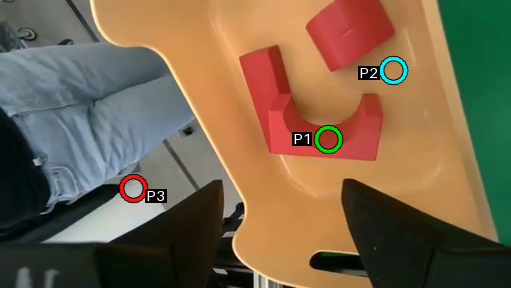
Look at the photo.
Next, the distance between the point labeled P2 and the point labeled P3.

~56.8 inches

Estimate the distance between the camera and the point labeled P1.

~6.6 inches

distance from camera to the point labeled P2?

~5.7 inches

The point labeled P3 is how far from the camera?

~53.7 inches

